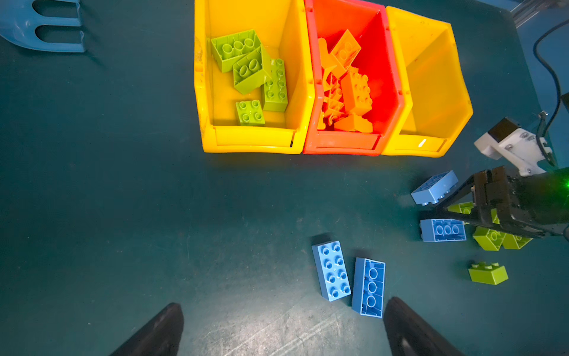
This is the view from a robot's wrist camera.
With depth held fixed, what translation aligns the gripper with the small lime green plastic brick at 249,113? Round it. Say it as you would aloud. left by four centimetres; up by six centimetres
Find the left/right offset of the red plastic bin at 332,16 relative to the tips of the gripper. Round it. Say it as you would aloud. right by seven centimetres
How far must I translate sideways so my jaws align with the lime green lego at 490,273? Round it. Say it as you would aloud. right by thirty-two centimetres
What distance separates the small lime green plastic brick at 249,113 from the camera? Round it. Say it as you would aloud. twenty-six centimetres
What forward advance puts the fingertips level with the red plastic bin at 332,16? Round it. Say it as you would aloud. twenty-seven centimetres
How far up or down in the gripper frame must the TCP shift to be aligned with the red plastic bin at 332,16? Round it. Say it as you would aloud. up by sixteen centimetres
